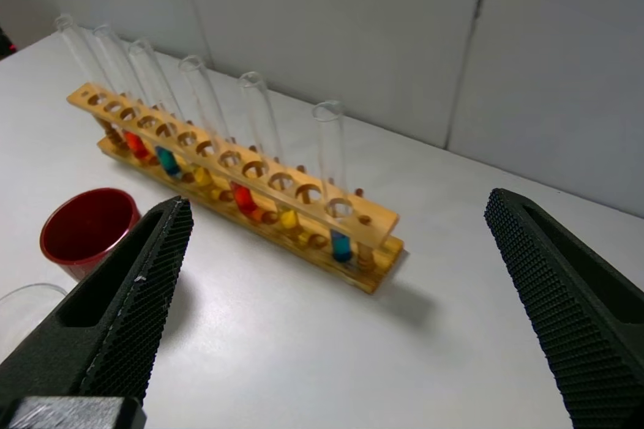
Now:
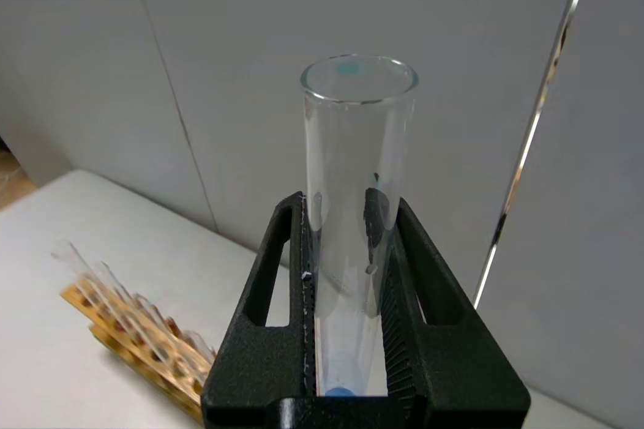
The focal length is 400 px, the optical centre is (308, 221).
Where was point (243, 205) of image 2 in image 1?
[239, 25]
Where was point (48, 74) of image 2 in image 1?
out of view
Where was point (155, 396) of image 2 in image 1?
[161, 190]
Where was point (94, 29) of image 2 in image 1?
out of view
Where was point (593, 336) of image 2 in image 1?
[570, 91]
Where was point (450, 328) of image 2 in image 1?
on the gripper
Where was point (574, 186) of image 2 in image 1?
out of view
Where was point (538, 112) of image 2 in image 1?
out of view
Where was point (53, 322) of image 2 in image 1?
[62, 144]
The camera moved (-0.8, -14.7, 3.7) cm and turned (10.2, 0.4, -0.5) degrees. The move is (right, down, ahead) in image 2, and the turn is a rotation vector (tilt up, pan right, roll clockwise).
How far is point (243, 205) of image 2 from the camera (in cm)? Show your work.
In image 1: (239, 25)
Lens distortion: small
With the camera's turn undone = (239, 25) rotated by (-10.2, -0.4, 0.5) degrees = (242, 106)
Parallax in y = 106 - 205 = -99 px
Pixels from centre = 106 - 221 = -115 px
Depth = (focal length × move down - pixels from centre × move ahead) / parallax = (400 × (-14.7) - (-115) × 3.7) / (-99) = (-5880 - (-425.5)) / (-99) = -5454.5 / (-99) = 55.1 cm
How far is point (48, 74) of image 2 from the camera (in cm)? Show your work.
In image 1: out of view, so can't triangulate
Depth by eye ≈ 66.2 cm
